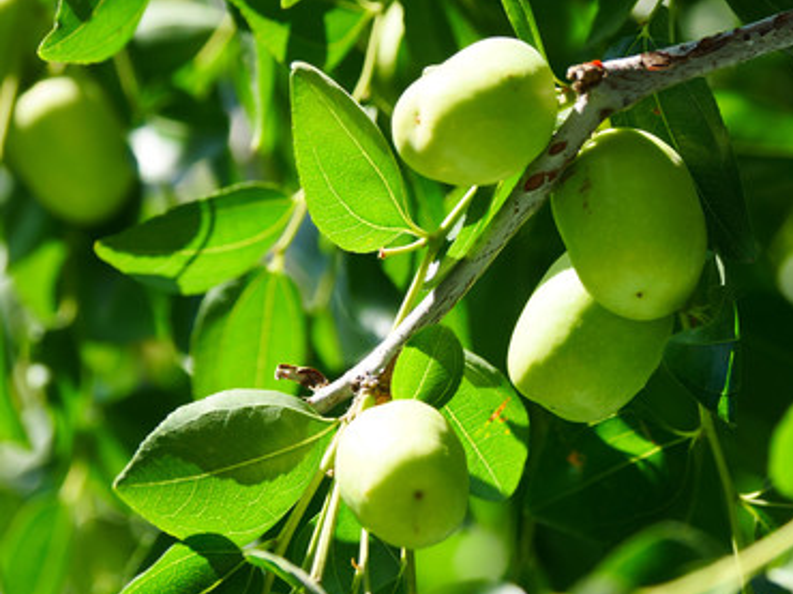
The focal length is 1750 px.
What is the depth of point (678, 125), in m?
0.32
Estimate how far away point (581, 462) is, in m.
0.33
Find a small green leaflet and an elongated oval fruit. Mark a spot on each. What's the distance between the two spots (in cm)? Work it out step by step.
Small green leaflet: pixel (226, 464), depth ≈ 29.5 cm
Elongated oval fruit: pixel (633, 224), depth ≈ 29.1 cm
Gap in the image plane ≈ 7.9 cm
Depth gap = 29.5 − 29.1 = 0.4 cm
Straight-line distance = √(gap in the image plane² + depth gap²) = √(7.9² + 0.4²) = 7.9 cm
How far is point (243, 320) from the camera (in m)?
0.39
